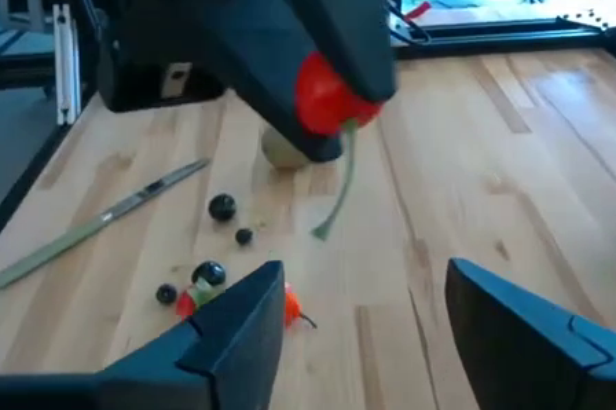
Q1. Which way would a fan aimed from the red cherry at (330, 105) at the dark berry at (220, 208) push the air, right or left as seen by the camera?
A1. left

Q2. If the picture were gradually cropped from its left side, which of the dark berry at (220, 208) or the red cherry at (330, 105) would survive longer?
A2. the red cherry

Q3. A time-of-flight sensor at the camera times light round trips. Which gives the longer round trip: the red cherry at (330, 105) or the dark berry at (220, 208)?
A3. the dark berry

